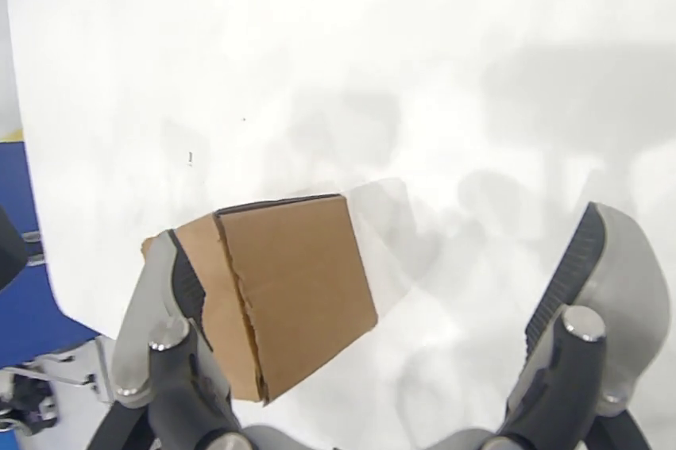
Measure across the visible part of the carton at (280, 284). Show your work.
Physical size ≈ 8.3 cm
Edge pixels: (257, 202), (307, 377)
Size in the image = √((307 - 257)² + (377 - 202)²) = 182 px
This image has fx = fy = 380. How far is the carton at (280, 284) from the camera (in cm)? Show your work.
Distance = focal length · physical size / size in the image = 380 · 8.3 / 182 = 17.3 cm
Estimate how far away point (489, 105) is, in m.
0.164
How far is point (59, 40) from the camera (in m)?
0.453
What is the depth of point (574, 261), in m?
0.087
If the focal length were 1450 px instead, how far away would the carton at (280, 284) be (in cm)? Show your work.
Distance = focal length · physical size / size in the image = 1450 · 8.3 / 182 = 66.1 cm
